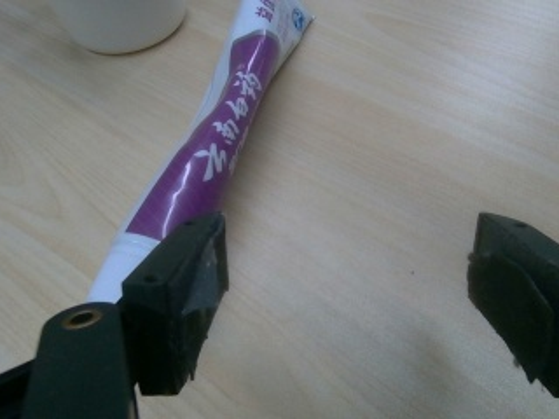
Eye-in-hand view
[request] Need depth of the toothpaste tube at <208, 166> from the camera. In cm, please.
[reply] 13.5
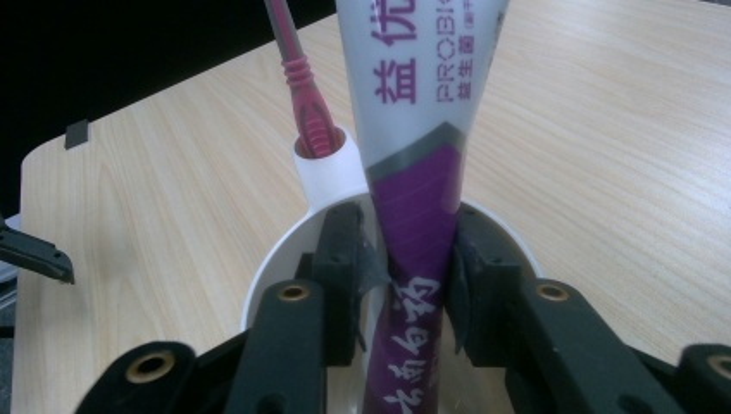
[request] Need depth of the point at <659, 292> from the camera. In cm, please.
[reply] 17.8
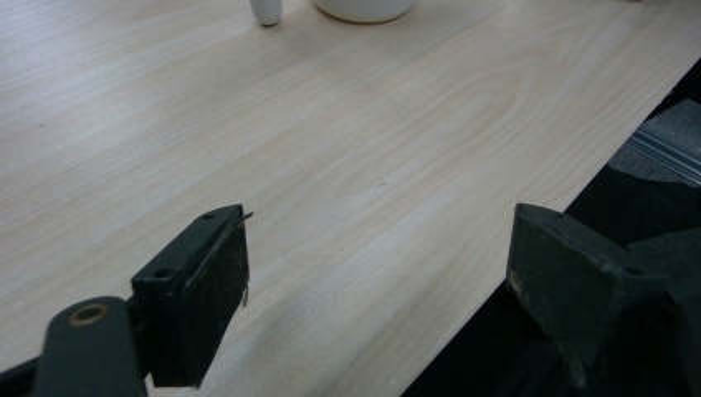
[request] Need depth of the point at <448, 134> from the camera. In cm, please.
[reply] 16.8
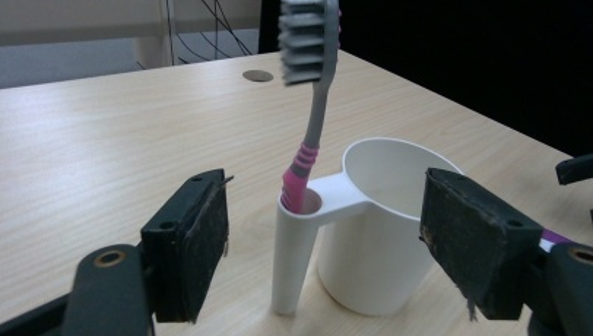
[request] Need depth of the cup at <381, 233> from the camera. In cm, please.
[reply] 16.0
